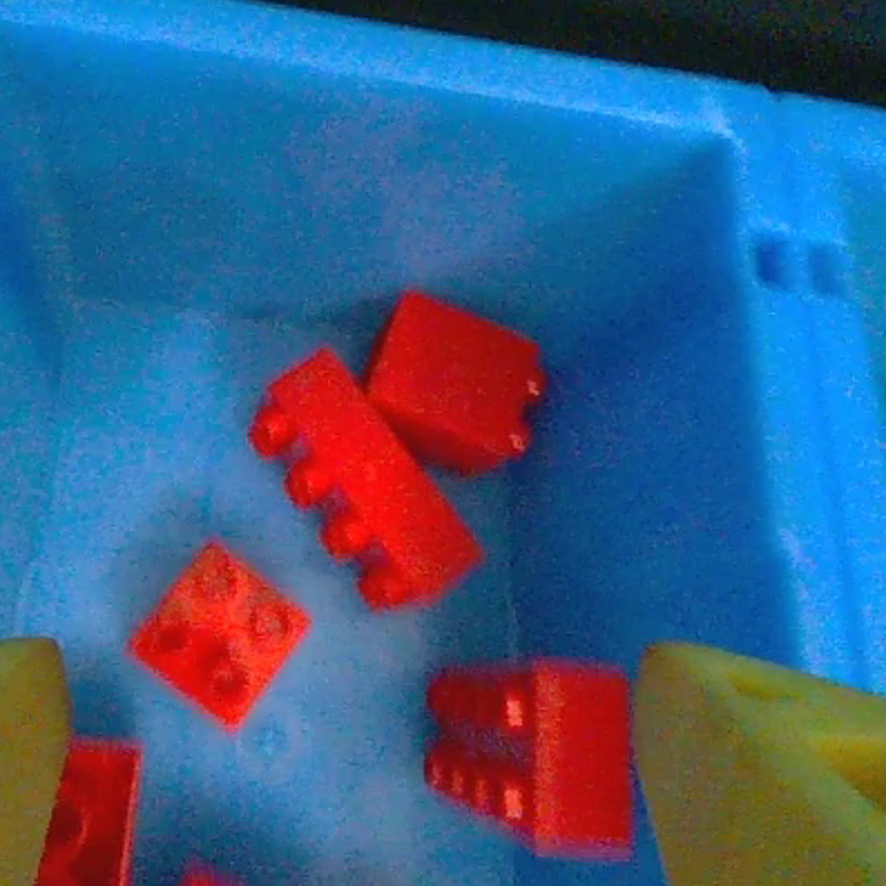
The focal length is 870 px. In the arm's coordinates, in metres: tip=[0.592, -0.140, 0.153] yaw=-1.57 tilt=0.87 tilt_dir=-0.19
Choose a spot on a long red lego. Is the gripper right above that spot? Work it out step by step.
Long red lego: at (391, 521)
Where the gripper would land: (242, 697)
Offset right in the image: about 0.033 m
Offset up in the image: about 0.040 m
Image right, in the arm's axes = (cos(yaw), sin(yaw)) = (cos(-1.57), sin(-1.57)) = (0.001, -1.000)
Image up, in the arm's axes = (-sin(yaw), cos(yaw)) = (1.000, 0.001)
Move = offset right * image right + offset up * image up = 0.033 * (0.001, -1.000) + 0.040 * (1.000, 0.001) = (0.040, -0.033) m
Goal = tip + move = (0.592, -0.140) + (0.040, -0.033) = (0.632, -0.173) m
Length of the move = sqrt(0.040^2 + (-0.033)^2) = 0.052 m
Lined up (within 0.02 m)? 0.052 >= 0.02, so no
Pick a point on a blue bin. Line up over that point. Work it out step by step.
Blue bin: at (152, 193)
Where the gripper would land: (242, 697)
Offset right in the image: about -0.029 m
Offset up in the image: about 0.103 m
Image right, in the arm's axes = (cos(yaw), sin(yaw)) = (cos(-1.57), sin(-1.57)) = (0.001, -1.000)
Image up, in the arm's axes = (-sin(yaw), cos(yaw)) = (1.000, 0.001)
Move = offset right * image right + offset up * image up = -0.029 * (0.001, -1.000) + 0.103 * (1.000, 0.001) = (0.103, 0.029) m
Goal = tip + move = (0.592, -0.140) + (0.103, 0.029) = (0.695, -0.111) m
Length of the move = sqrt(0.103^2 + 0.029^2) = 0.107 m
Lined up to begin with (within 0.02 m)? 0.107 >= 0.02, so no
